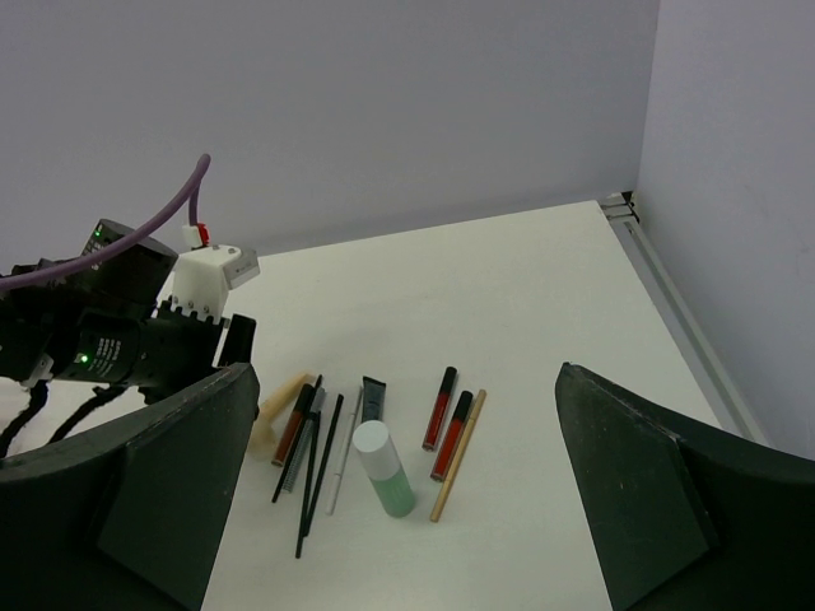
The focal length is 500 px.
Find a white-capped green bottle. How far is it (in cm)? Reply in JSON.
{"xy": [375, 446], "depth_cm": 39.2}
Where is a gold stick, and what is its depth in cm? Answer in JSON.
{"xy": [481, 393], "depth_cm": 54.3}
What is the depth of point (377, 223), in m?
0.832
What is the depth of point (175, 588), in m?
0.099
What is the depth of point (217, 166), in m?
0.756
